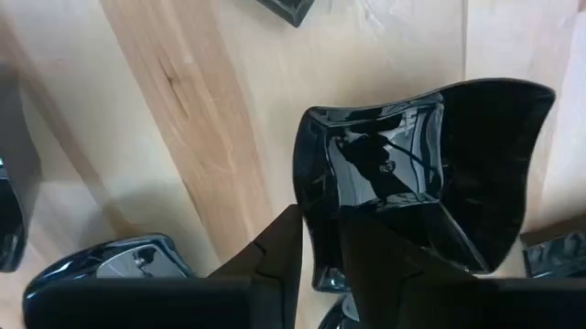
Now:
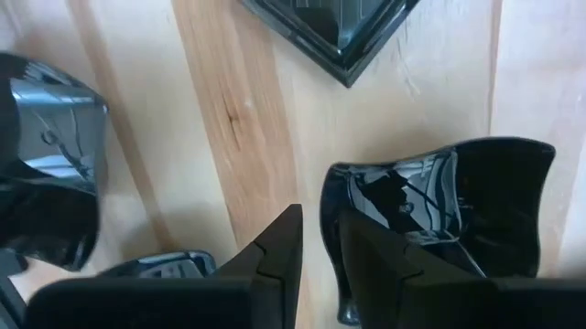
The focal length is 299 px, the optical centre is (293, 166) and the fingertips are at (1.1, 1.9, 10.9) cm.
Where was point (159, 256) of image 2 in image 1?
[115, 243]
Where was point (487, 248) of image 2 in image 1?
[470, 207]
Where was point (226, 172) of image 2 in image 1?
[176, 144]
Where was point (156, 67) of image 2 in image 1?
[68, 24]
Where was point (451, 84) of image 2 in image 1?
[419, 16]
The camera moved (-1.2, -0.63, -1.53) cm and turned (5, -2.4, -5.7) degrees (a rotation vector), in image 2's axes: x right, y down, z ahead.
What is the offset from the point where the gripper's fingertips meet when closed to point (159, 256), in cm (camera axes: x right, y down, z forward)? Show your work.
Same point in image 1: (115, 243)
Lens distortion: small
With the camera's turn undone = (115, 243) rotated by (-5, 2.4, 5.7) degrees = (120, 252)
Parallax in x = 120 - 159 = -39 px
Pixels from centre = 120 - 293 = -173 px
Depth = (focal length * move right - pixels from centre * move ahead) / parallax = (299 * (-1.2) - (-173) * (-1.53)) / (-39) = (-358.8 - 264.69) / (-39) = -623.49 / (-39) = 16.0 cm
Right of the camera = (x - centre x) * depth / focal length = (159 - 293) * 16.0 / 299 = -7.2 cm
Down from the camera = (y - centre y) * depth / focal length = (256 - 166) * 16.0 / 299 = 4.8 cm
Offset = (right, down, depth) - fingertips = (-7.2, 4.8, 16.0) - (1.1, 1.9, 10.9) = (-8.3, 2.9, 5.1) cm
Would closing now pinch that exact spot? no
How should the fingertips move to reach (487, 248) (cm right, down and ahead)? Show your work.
Same point in image 1: (470, 207)
Lens distortion: small
With the camera's turn undone = (470, 207) rotated by (-5, 2.4, 5.7) degrees = (484, 254)
Parallax in y = 254 - 248 = 6 px, too small to triangulate
Estimated depth ≈ 12.5 cm
Right of the camera = (x - centre x) * depth / focal length = (487 - 293) * 12.5 / 299 = 8.1 cm
Down from the camera = (y - centre y) * depth / focal length = (248 - 166) * 12.5 / 299 = 3.4 cm
Offset = (right, down, depth) - fingertips = (8.1, 3.4, 12.5) - (1.1, 1.9, 10.9) = (7.0, 1.5, 1.6) cm
Would closing now pinch that exact spot? no
